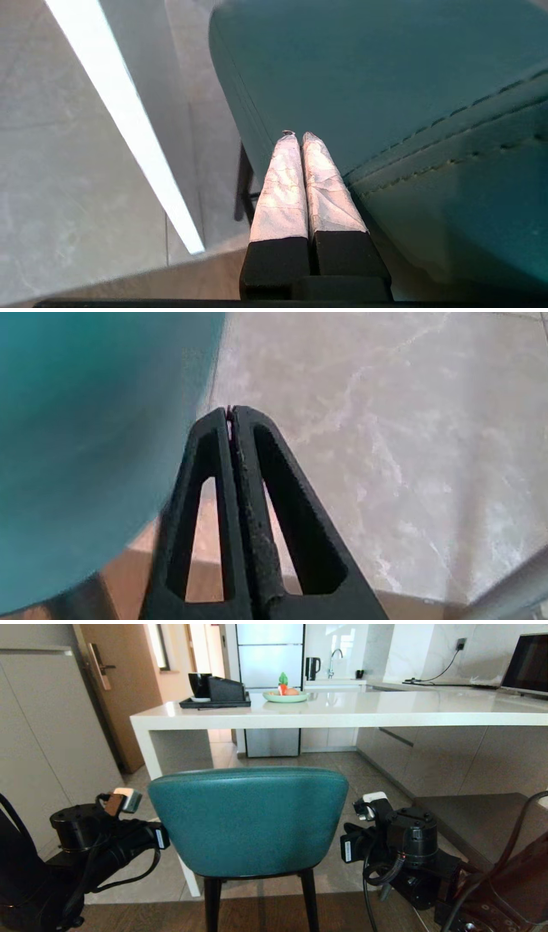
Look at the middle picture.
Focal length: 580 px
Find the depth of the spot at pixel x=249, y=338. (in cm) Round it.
107 cm or so.

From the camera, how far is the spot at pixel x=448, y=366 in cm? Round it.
Roughly 111 cm.

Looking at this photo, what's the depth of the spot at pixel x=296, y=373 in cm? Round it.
It's 104 cm away.

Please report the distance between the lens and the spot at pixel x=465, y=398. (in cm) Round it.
Roughly 107 cm from the viewpoint.

